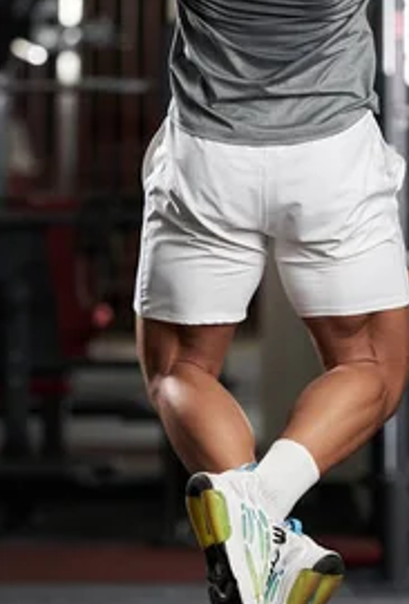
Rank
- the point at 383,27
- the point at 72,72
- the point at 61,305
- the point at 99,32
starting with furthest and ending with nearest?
the point at 72,72
the point at 99,32
the point at 61,305
the point at 383,27

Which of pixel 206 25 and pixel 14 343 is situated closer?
pixel 206 25

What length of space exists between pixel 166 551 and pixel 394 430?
3.16 ft

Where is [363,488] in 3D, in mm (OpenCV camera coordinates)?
(562, 659, 7470)

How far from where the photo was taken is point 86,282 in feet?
25.8

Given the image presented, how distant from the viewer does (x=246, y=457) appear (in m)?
2.73

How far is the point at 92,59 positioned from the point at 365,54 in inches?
371

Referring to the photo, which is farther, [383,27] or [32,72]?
[32,72]

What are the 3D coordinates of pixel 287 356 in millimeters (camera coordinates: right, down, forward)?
(286, 189, 7283)

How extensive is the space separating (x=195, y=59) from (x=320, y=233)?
28cm

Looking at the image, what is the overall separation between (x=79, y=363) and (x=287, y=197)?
420cm

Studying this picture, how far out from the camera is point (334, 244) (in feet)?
8.92

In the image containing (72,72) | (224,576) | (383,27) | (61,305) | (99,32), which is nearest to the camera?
(224,576)

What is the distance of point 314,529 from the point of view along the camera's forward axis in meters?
6.87

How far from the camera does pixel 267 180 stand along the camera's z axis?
2.67 meters

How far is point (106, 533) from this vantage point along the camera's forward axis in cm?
702

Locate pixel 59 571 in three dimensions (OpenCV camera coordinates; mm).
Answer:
(-438, 812, 6428)

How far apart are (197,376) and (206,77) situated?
39cm

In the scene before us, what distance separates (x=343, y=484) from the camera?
7412 millimetres

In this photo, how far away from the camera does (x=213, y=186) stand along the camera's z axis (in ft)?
8.78

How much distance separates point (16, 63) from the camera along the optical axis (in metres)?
9.82

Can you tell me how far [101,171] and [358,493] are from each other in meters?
4.23

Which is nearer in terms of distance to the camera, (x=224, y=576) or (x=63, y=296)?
(x=224, y=576)
